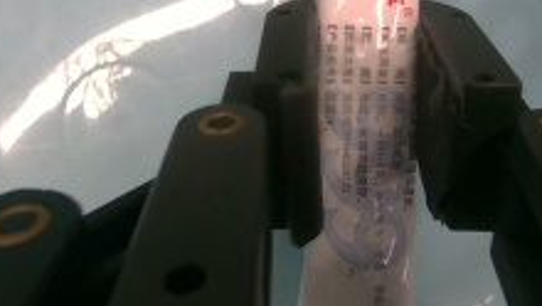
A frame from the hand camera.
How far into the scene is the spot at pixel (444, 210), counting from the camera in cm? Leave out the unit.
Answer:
8.6
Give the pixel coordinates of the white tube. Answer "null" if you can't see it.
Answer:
(365, 107)
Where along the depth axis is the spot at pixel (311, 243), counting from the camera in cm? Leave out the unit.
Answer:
9.5
